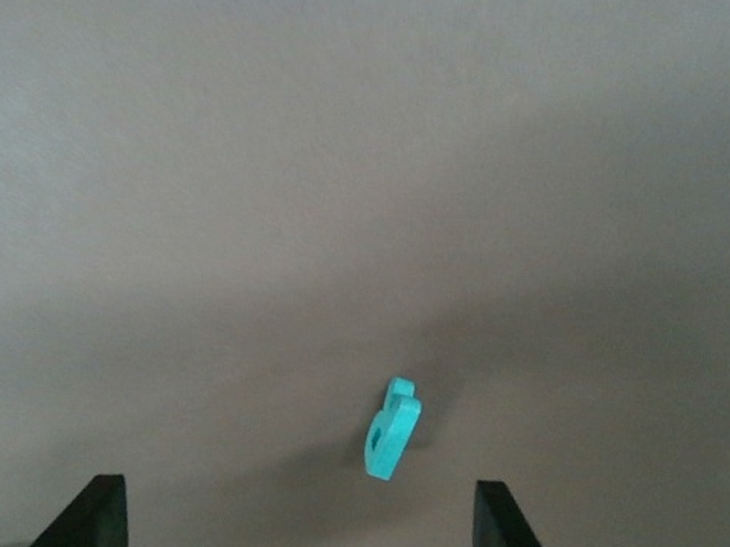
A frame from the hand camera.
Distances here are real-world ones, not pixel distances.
Point 108,41 and point 179,101: distance? ~3.1 centimeters
Please estimate how far point 183,354 lies from point 73,521. ~10.8 centimeters
Judging from the image, how far is point 529,118 from point 384,281? ~8.0 centimeters
So how far away from us is point 70,195 in this picture? ~21.5 centimeters
farther from camera: point 529,118 or point 73,521? point 529,118
How much distance separates the camera from point 384,281? ~22.9 centimeters
From the viewpoint of this shot, is point 108,41 under 40 centimeters away? yes
